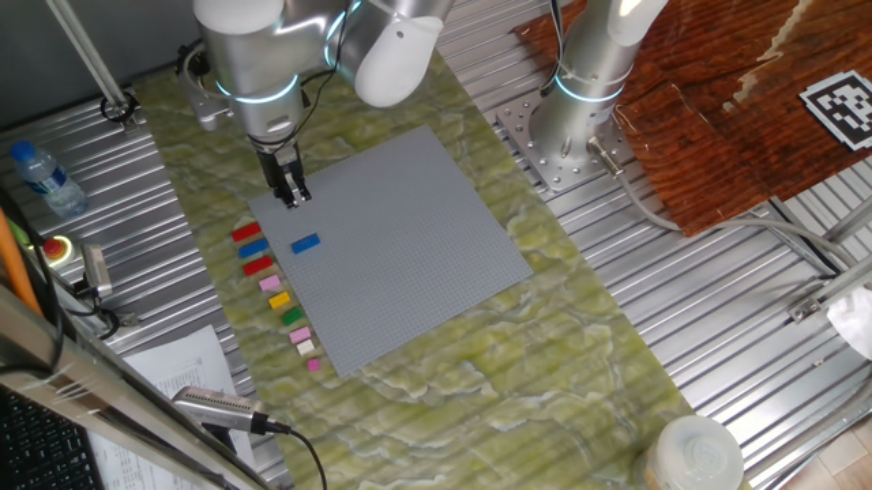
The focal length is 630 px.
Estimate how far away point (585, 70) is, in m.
1.029
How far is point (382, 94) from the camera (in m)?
0.723
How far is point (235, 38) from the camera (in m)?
0.677
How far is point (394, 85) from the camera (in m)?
0.722
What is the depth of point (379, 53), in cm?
68.8
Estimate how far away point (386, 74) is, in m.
0.701
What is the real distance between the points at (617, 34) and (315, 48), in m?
0.477
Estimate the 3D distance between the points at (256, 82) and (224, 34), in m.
0.075
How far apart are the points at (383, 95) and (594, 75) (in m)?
0.455
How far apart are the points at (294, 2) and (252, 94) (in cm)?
12.7
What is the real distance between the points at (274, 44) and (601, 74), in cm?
55.8
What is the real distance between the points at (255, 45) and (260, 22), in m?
0.031
